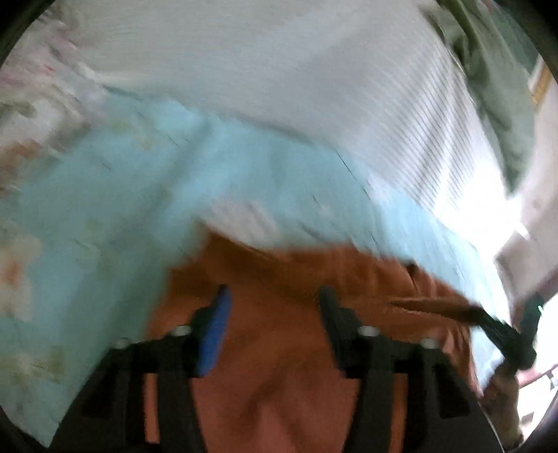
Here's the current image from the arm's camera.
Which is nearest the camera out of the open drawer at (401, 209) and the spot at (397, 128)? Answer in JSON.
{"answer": null}

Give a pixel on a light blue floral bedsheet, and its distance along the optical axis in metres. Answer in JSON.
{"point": [104, 209], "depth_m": 0.143}

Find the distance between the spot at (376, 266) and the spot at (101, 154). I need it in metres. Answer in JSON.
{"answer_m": 0.313}

